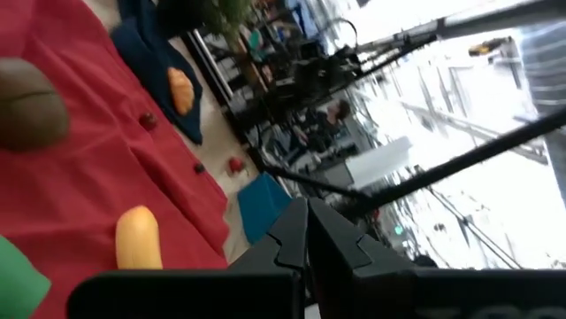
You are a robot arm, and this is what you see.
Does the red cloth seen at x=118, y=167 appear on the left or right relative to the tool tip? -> Left.
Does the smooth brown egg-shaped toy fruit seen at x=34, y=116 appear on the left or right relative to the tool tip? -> Left.
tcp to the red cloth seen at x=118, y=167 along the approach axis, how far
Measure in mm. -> 167 mm.
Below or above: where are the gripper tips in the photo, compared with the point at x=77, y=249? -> Above.
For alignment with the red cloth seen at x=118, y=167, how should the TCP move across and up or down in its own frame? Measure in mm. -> 176 mm left, then 47 mm down.
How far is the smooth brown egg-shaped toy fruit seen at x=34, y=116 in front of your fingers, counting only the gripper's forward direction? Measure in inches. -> 3.6 in.
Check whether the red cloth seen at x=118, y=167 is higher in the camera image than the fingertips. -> Yes.
